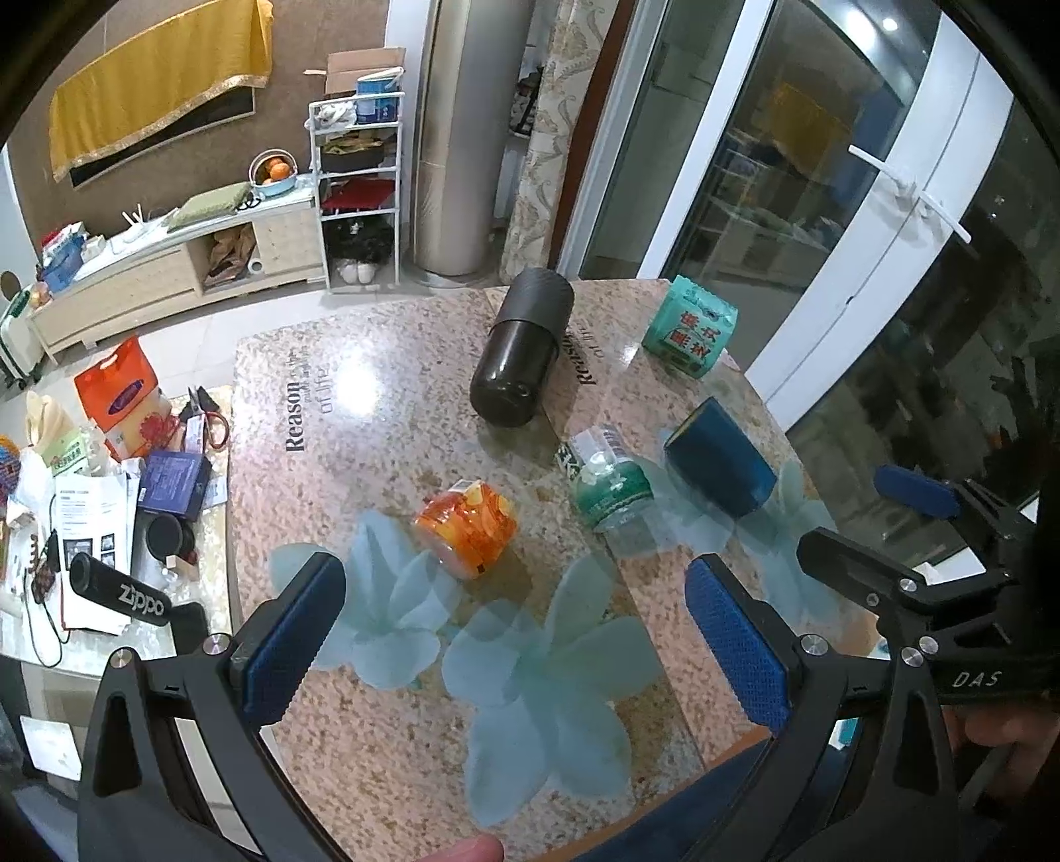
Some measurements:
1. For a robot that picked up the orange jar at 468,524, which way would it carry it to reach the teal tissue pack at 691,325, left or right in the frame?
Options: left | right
right
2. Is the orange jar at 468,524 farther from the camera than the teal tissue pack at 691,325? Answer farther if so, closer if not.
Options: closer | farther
closer
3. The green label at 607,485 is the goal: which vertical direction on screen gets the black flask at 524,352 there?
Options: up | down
down
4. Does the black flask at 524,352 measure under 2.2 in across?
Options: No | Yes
No
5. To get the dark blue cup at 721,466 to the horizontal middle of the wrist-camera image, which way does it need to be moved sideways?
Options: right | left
left
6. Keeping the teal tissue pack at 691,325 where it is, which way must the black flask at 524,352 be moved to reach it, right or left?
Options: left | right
right
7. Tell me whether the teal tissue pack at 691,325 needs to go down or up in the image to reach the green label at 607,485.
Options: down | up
down
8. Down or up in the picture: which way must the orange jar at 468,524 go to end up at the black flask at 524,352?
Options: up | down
up
